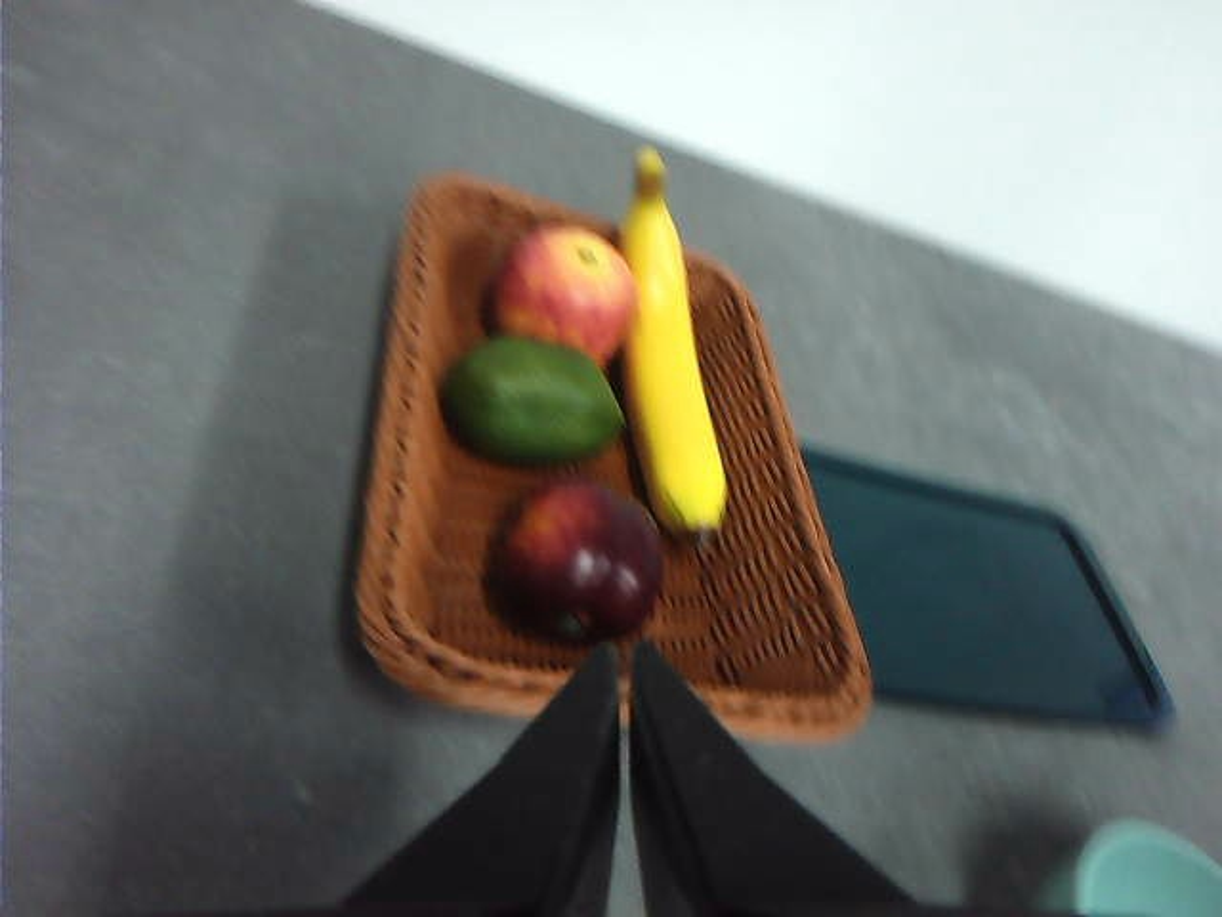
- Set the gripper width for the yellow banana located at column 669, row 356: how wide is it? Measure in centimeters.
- About 3.6 centimeters.
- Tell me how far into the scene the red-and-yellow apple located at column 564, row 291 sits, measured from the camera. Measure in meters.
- About 0.401 meters.
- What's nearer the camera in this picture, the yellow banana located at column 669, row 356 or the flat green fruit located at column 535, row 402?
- The flat green fruit.
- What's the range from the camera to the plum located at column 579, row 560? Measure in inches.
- About 12.4 inches.
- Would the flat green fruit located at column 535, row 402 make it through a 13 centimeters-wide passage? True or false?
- True.
